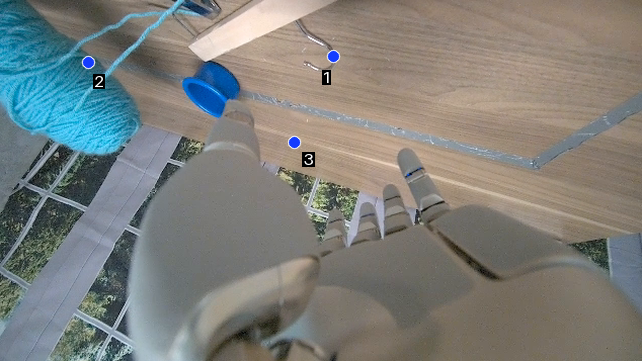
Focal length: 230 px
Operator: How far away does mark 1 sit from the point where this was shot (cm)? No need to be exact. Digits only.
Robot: 27
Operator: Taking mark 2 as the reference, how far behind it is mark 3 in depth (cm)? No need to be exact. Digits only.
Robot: 20
